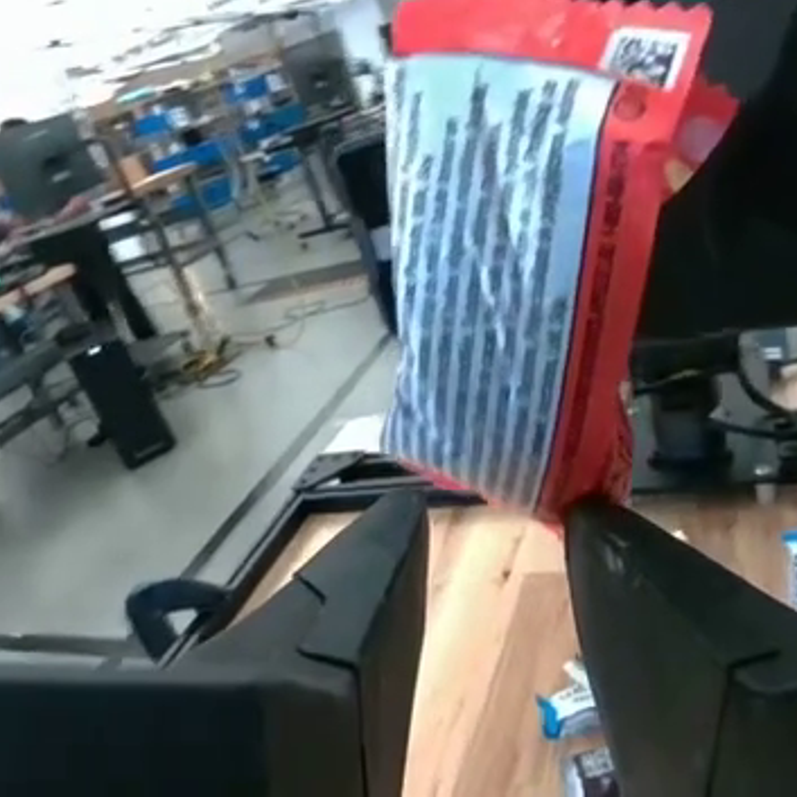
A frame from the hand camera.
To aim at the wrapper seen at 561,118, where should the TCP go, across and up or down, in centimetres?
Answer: right: 0.2 cm / up: 5.6 cm
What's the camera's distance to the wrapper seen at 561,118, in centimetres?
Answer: 7.2 cm
